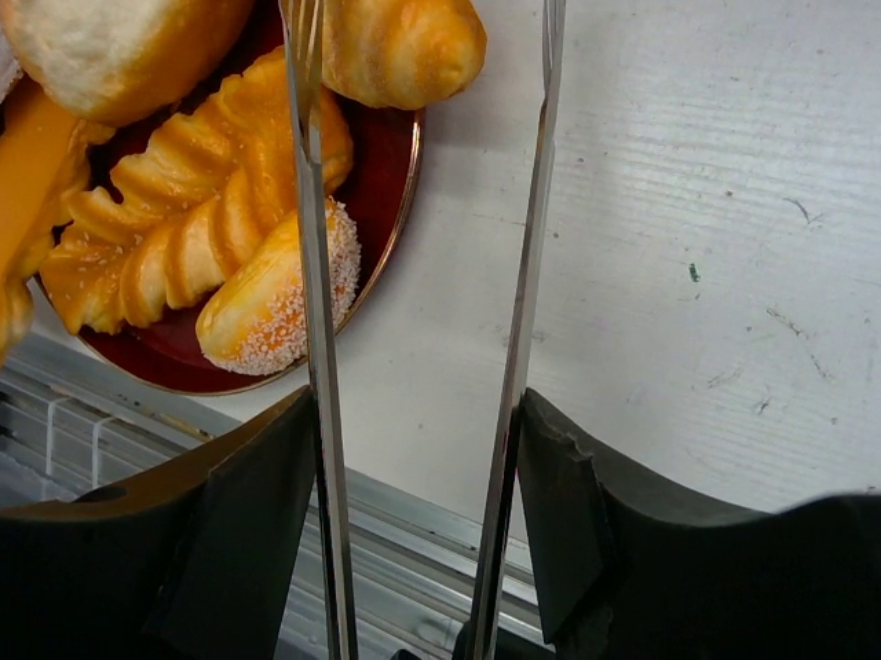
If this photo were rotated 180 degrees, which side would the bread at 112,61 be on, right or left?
right
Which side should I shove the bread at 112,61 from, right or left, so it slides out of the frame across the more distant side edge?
left
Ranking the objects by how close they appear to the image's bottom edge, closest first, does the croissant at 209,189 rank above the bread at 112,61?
yes
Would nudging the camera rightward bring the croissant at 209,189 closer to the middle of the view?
no
